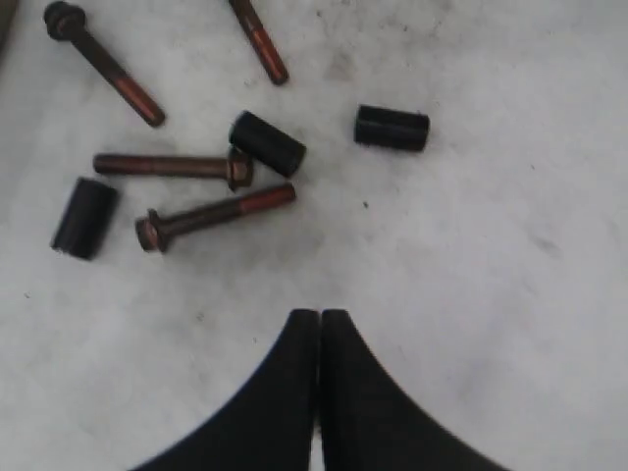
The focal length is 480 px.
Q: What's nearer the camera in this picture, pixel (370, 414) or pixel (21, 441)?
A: The nearer one is pixel (370, 414).
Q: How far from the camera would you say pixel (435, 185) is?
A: Estimated at 24.0 cm.
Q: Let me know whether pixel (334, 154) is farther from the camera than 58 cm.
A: no
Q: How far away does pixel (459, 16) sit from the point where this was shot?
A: The depth is 25.7 cm.
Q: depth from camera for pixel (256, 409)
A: Somewhere near 7.3 cm.
